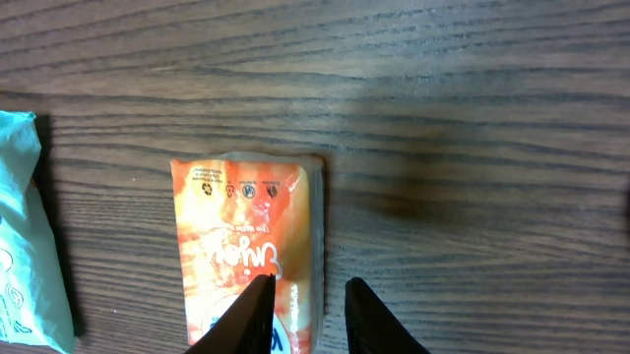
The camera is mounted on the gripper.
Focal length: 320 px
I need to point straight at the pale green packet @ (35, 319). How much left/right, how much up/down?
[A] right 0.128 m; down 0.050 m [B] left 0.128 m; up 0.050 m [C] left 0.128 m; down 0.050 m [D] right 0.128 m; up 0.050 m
[C] left 0.128 m; down 0.050 m
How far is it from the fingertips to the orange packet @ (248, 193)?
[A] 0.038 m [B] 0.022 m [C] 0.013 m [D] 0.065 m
[A] 0.038 m
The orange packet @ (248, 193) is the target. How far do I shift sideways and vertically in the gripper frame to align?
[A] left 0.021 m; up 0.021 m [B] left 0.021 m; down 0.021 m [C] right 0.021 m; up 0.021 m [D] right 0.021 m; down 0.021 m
[A] left 0.021 m; up 0.021 m
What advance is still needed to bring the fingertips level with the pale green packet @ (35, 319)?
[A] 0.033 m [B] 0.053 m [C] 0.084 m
[A] 0.033 m
